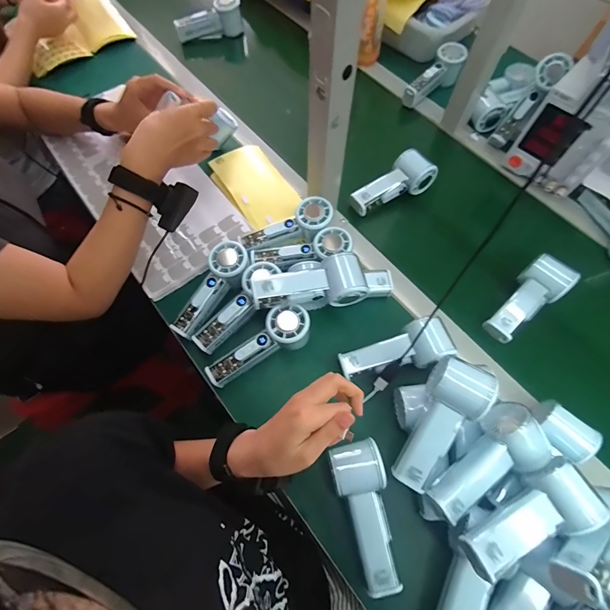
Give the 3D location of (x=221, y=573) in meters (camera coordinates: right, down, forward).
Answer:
(-0.068, 0.219, 0.275)

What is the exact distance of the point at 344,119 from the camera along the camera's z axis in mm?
426

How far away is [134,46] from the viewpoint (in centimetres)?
81.1

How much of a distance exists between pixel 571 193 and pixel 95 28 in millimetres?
1118

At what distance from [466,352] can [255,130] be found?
91.4cm

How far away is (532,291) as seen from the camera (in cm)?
50.6

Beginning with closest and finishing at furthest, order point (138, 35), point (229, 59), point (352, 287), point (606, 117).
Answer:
point (352, 287), point (606, 117), point (138, 35), point (229, 59)

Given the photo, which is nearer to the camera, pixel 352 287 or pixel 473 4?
pixel 352 287

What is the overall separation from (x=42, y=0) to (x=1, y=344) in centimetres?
72.2

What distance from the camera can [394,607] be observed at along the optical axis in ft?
1.263

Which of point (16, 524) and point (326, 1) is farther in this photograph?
point (326, 1)

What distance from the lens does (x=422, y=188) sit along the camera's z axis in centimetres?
61.0

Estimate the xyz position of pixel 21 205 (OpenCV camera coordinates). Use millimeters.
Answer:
(-428, -150, 511)

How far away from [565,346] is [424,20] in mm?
956

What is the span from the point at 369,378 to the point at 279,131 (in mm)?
887

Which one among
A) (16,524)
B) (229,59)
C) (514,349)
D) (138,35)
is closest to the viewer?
(16,524)

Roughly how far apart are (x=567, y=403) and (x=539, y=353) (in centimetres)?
16.7

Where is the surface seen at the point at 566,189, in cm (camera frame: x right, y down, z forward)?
(45.9, -20.2, 59.2)

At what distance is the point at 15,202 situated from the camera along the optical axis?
0.493 m

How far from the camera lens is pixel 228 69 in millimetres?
907

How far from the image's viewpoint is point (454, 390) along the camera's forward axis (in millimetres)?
368

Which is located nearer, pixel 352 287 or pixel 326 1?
pixel 326 1

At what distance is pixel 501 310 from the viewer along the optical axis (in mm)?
503
